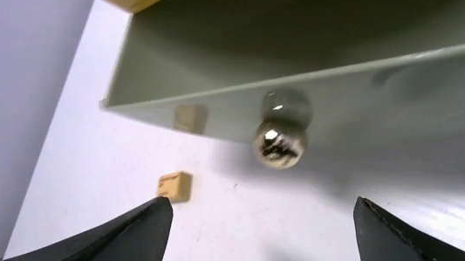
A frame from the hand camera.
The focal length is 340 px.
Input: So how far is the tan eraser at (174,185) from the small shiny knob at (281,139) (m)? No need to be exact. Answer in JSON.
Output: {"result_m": 0.17}
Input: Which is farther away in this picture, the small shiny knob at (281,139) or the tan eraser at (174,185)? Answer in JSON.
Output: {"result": "tan eraser"}
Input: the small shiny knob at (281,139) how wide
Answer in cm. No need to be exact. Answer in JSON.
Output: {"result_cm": 2}
